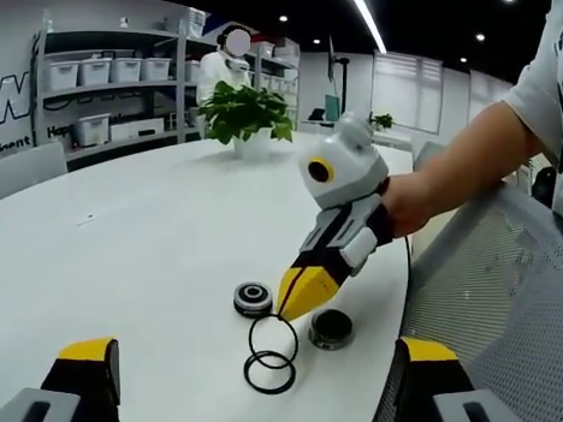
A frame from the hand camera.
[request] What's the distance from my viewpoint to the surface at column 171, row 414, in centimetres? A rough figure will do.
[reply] About 14 cm
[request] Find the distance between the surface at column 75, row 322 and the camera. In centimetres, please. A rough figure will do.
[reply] About 20 cm
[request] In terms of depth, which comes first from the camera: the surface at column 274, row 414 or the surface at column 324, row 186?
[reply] The surface at column 274, row 414
